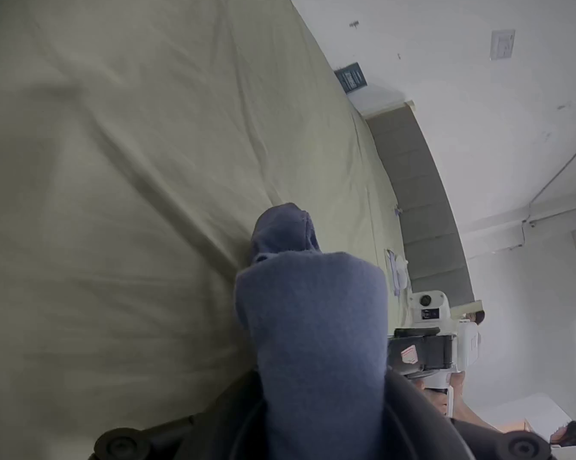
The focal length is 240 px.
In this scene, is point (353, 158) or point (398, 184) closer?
point (353, 158)

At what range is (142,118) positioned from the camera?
0.341 ft

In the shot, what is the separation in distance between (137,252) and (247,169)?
10.8cm

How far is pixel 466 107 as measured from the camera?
4.064 ft

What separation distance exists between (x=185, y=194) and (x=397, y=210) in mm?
1105

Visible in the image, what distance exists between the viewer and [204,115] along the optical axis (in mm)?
147

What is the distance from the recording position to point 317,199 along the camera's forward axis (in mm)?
295

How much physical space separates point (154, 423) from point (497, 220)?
12.861 ft

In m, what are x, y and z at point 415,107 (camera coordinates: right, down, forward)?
(0.777, -0.808, 1.293)

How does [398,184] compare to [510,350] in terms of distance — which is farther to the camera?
[510,350]

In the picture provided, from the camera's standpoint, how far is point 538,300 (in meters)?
2.034

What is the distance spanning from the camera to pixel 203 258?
0.124 meters

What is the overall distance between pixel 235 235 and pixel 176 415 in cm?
10.4

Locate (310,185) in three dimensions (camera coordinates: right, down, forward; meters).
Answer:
(0.025, -0.052, 0.285)

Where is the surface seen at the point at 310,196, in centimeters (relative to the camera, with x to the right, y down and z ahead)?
(2.5, -3.8, 27.9)

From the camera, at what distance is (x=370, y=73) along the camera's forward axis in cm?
107.5

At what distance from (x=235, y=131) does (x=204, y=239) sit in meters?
0.093

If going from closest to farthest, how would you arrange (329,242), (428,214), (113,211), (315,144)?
(113,211) → (329,242) → (315,144) → (428,214)

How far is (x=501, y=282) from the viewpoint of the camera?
7.860ft

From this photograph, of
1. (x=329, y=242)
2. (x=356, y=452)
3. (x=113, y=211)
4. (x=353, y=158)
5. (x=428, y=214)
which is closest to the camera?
(x=356, y=452)

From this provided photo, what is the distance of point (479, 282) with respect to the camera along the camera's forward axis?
8.381 feet

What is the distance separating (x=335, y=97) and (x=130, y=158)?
2.365ft
